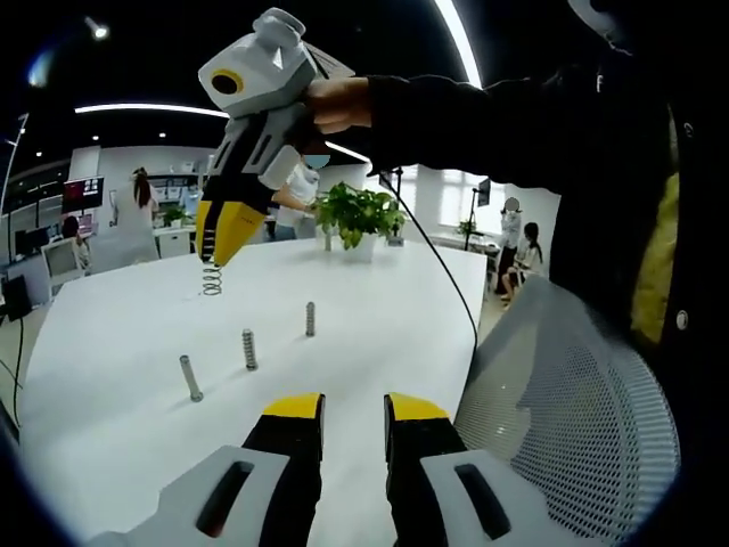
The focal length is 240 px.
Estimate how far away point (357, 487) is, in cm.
14.6
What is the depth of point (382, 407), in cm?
24.7
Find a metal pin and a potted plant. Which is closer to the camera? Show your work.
Metal pin: at (196, 393), depth ~ 20.6 cm
Potted plant: at (366, 215), depth ~ 89.4 cm
Compare the depths: 20.6 < 89.4
Closer: metal pin
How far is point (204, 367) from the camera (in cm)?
26.7
